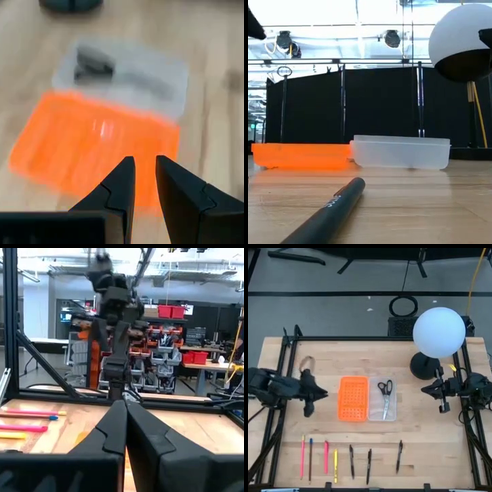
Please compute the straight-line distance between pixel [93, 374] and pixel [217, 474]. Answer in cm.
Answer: 270 cm
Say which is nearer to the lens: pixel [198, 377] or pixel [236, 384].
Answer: pixel [198, 377]
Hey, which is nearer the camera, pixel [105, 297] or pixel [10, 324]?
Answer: pixel [105, 297]
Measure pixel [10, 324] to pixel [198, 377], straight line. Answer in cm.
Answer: 237 cm
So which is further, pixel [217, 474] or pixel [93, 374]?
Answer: pixel [93, 374]
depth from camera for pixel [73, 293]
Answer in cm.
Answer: 472 cm
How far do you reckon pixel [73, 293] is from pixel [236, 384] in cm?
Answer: 359 cm
